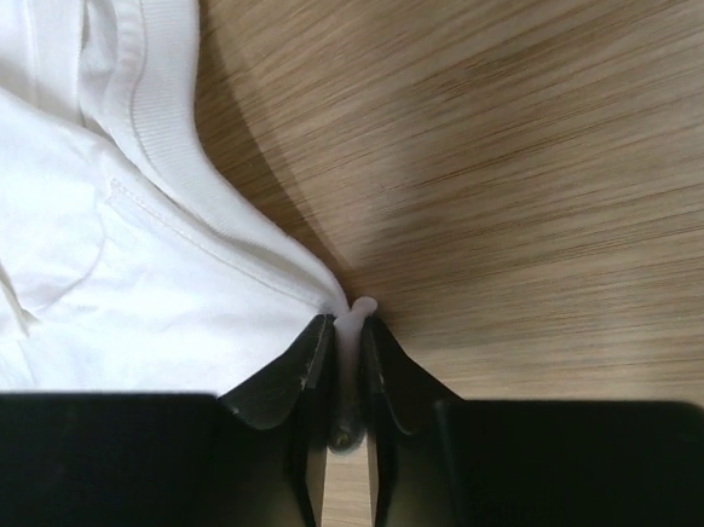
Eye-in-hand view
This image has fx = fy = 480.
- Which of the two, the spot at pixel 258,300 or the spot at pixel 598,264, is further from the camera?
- The spot at pixel 258,300
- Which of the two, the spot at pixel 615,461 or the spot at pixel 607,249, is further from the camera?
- The spot at pixel 607,249
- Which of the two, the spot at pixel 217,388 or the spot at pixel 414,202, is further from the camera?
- The spot at pixel 217,388
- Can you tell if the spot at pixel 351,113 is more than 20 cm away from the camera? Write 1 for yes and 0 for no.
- 0
